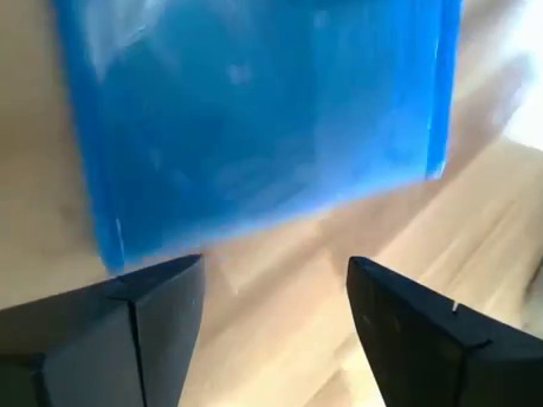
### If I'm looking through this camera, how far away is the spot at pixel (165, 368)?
6.9 cm.

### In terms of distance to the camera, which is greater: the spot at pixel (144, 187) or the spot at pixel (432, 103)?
The spot at pixel (432, 103).

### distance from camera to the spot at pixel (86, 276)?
11.2 cm.

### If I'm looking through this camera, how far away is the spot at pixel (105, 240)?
11.2 cm.

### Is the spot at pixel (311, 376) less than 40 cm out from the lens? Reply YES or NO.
YES.

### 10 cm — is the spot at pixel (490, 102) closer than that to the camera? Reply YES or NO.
NO.

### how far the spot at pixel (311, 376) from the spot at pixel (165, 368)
14.3 cm.

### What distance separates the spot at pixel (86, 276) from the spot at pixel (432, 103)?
17.7 cm.

